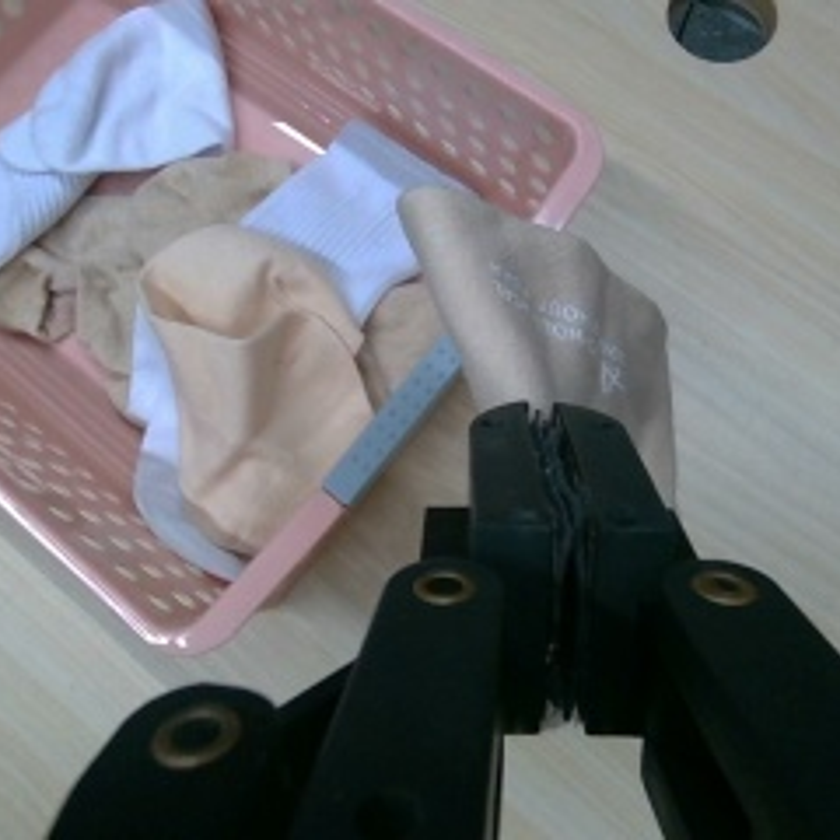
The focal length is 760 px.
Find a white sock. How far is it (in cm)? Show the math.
Position in the image: (127, 113)
Endpoints: (4, 128), (223, 65)
Span in pixels = sqrt((223 - 4)**2 + (128 - 65)**2) = 228 px
Actual span ~ 10.1 cm
Distance from the camera = focal length * actual span / span in pixels = 760 * 10.1 / 228 = 33.7 cm
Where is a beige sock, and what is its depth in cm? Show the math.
Position in the image: (250, 323)
Endpoints: (178, 401), (356, 365)
Span in pixels = sqrt((356 - 178)**2 + (401 - 365)**2) = 182 px
Actual span ~ 6.7 cm
Distance from the camera = focal length * actual span / span in pixels = 760 * 6.7 / 182 = 28.0 cm
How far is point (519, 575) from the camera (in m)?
0.08
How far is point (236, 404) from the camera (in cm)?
27.0
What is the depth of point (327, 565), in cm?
30.3
